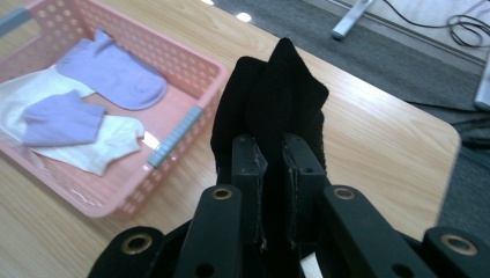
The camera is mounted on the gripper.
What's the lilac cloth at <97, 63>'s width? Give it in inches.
3.1 inches

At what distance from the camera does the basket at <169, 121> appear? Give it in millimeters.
356 millimeters

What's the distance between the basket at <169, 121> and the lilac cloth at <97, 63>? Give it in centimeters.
15.8 centimeters

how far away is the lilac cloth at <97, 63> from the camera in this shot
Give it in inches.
15.4 inches

